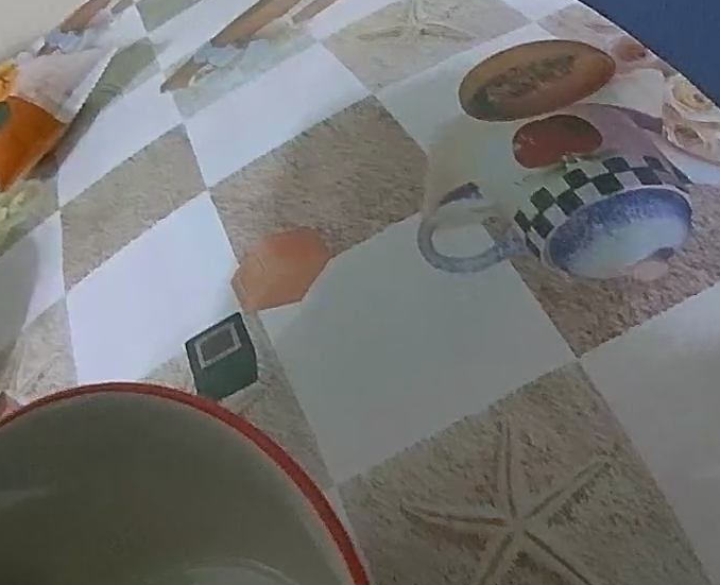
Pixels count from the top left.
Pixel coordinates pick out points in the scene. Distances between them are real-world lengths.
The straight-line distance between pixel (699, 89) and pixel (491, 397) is thirteen centimetres.
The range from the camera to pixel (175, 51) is thirty-two centimetres.
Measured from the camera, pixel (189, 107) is twenty-eight centimetres away.
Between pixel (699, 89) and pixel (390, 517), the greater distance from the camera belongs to pixel (699, 89).
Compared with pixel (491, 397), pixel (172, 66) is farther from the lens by sixteen centimetres.
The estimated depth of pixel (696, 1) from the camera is twenty-two centimetres.
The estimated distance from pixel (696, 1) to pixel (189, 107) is twenty-one centimetres.
